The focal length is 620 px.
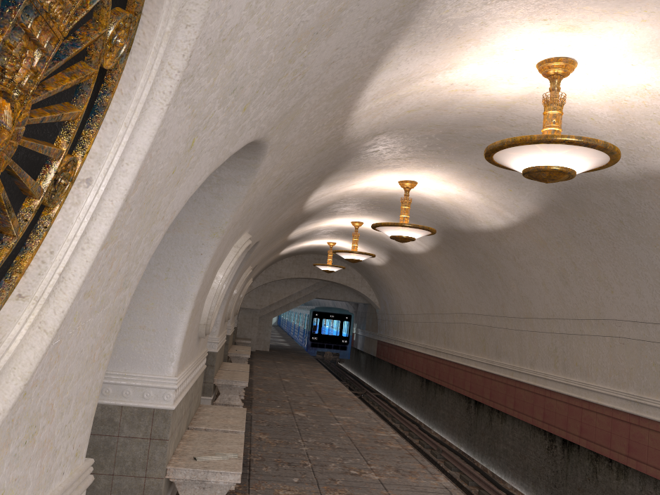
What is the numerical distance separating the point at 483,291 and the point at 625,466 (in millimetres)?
5044

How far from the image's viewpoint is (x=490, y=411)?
512 inches

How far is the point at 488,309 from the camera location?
42.3 feet

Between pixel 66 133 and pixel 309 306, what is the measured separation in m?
32.5

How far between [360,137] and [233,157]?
244 centimetres

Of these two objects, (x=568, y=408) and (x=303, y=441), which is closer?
(x=303, y=441)

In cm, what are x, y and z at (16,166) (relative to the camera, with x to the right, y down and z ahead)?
(-50, -13, 99)

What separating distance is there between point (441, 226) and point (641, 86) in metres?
7.17

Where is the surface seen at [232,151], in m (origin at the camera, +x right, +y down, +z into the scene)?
(-0.47, -0.46, 3.01)

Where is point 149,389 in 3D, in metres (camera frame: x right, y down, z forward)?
(-1.45, 1.14, 4.99)

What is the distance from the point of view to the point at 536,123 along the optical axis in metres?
6.32

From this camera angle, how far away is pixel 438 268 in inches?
584

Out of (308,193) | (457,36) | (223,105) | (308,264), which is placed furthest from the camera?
(308,264)

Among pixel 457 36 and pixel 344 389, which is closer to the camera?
pixel 457 36

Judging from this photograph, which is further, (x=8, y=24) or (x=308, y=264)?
(x=308, y=264)

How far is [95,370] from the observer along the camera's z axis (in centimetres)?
220

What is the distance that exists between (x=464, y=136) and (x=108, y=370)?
14.8 feet

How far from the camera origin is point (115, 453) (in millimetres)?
4919

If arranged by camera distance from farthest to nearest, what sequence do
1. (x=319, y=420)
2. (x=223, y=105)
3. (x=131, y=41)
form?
1. (x=319, y=420)
2. (x=223, y=105)
3. (x=131, y=41)

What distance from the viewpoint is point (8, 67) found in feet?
2.71

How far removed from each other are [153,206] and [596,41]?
3.71 meters

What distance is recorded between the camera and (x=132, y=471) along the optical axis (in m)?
4.92

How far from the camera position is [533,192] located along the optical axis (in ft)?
27.0
